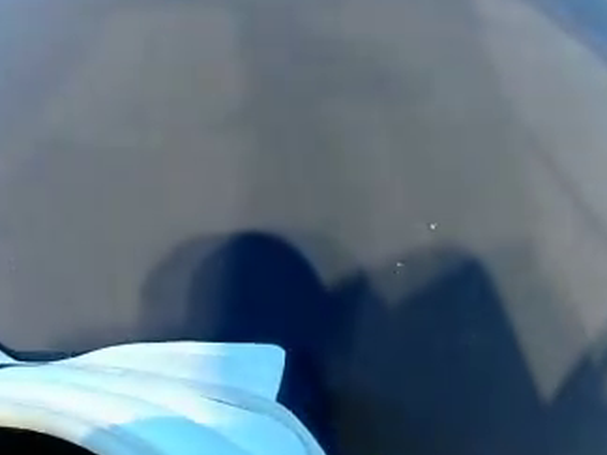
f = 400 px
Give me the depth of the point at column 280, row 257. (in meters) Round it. Estimated at 0.15 meters.
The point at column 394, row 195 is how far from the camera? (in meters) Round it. 0.16 meters, roughly.
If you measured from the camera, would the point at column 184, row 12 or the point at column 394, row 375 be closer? The point at column 394, row 375, it seems.
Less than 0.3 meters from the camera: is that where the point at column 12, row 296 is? Yep.
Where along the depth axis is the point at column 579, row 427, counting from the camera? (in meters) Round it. Around 0.14 meters.
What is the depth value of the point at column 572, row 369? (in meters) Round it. That's 0.15 meters.
